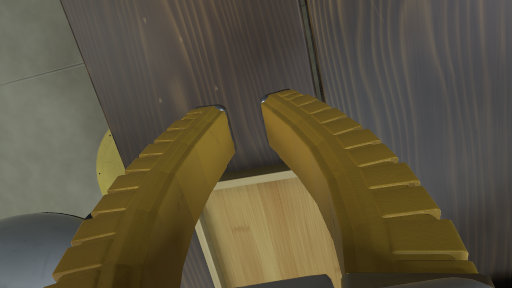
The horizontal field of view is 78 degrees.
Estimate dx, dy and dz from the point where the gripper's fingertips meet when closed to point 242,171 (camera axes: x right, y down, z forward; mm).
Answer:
(-8, 37, 134)

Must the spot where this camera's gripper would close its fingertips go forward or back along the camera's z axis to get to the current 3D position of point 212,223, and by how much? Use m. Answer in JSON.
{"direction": "forward", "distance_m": 0.154}

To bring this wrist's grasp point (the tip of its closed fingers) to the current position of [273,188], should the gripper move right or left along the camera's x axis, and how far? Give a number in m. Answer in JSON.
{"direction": "right", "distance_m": 0.021}

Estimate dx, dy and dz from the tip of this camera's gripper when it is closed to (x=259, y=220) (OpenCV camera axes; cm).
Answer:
(0.8, 8.7, 14.6)

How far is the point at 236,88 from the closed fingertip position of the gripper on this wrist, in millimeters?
120

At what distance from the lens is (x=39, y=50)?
1.087 meters

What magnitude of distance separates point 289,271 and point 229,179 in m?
0.123

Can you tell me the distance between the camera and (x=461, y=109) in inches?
10.33

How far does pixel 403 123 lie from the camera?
0.893 feet

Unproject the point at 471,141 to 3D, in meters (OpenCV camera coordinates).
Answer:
(0.185, -0.002, 0.270)

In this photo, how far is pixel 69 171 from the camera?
4.058 ft

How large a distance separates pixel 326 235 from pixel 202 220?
0.406 feet

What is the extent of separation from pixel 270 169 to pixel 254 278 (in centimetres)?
13.1

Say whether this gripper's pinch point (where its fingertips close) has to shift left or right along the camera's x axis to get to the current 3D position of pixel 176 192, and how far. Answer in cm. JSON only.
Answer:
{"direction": "left", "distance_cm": 2.4}

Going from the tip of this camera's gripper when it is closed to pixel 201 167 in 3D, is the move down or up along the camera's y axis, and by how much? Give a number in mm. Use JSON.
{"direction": "down", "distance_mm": 20}

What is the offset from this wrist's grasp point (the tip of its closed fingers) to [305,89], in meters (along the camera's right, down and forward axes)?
(0.048, -0.037, 0.105)

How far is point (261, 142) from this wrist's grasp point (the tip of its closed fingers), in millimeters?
127

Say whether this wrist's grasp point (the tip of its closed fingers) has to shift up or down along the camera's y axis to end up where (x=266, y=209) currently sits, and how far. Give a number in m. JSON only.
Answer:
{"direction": "down", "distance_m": 0.075}

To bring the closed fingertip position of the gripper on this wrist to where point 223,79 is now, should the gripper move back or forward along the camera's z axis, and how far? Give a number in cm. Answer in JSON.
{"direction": "forward", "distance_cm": 11.2}

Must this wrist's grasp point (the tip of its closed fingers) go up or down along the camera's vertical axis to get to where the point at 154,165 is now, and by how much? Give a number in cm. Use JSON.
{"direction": "down", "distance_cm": 1.8}
